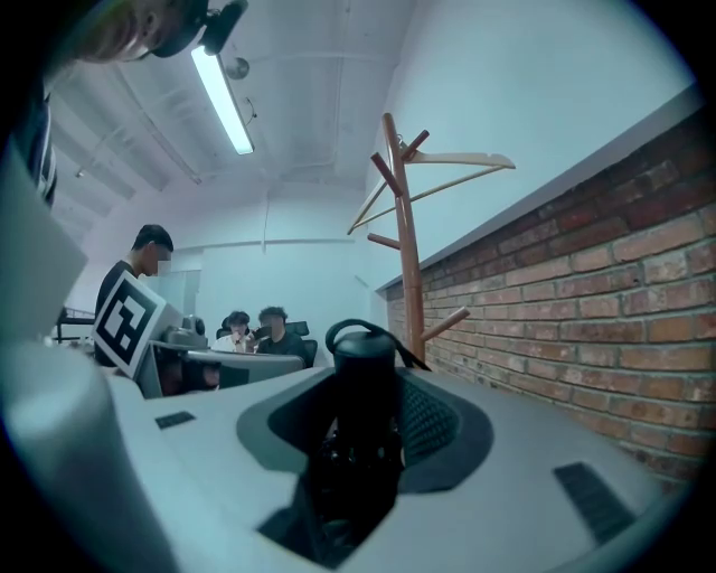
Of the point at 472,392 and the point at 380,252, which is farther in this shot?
the point at 380,252

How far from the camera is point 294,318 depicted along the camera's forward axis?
1959 mm

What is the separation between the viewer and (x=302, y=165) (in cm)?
206.1

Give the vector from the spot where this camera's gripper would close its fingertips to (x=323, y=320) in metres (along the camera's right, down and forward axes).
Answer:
(-0.471, 0.383, 1.893)

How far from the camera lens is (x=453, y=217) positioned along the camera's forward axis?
0.575 meters

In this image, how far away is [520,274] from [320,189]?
2631mm

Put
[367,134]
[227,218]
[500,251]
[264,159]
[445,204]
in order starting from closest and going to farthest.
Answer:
[500,251] → [445,204] → [367,134] → [264,159] → [227,218]

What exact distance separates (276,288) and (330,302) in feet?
2.347

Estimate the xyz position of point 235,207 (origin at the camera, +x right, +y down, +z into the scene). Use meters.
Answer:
(-1.941, -1.176, 2.075)

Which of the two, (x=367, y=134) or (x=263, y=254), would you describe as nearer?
(x=367, y=134)

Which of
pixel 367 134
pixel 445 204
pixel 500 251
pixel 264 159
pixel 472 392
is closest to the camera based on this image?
pixel 472 392

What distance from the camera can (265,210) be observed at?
2.140m

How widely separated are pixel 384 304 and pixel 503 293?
1.579 metres

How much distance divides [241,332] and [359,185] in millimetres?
2574

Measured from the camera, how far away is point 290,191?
224.4 centimetres

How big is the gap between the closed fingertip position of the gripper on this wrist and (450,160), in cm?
37.9

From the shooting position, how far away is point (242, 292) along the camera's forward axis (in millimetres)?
1922

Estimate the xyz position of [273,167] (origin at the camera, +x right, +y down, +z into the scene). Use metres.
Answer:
(-1.323, -1.739, 2.024)

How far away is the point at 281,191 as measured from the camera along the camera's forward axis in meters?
2.225

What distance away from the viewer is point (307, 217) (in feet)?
7.256

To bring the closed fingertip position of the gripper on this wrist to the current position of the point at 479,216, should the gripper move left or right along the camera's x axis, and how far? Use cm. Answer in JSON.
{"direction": "right", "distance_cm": 37.3}

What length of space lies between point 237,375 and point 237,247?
2.587 m

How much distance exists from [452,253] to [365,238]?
5.483 ft

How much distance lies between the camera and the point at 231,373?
0.098 metres

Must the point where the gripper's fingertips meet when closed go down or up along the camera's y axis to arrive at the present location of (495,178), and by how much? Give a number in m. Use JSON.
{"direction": "up", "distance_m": 0.357}

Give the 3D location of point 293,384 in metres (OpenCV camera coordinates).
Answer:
(-0.033, 0.047, 0.070)

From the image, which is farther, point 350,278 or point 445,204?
point 350,278
